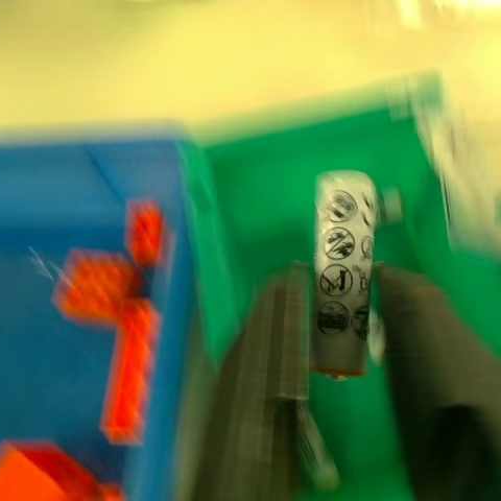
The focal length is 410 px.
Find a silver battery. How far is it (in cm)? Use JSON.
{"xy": [344, 192], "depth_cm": 10.6}
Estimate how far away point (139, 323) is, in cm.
20.4
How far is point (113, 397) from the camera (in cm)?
18.2
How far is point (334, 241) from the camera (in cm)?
10.2
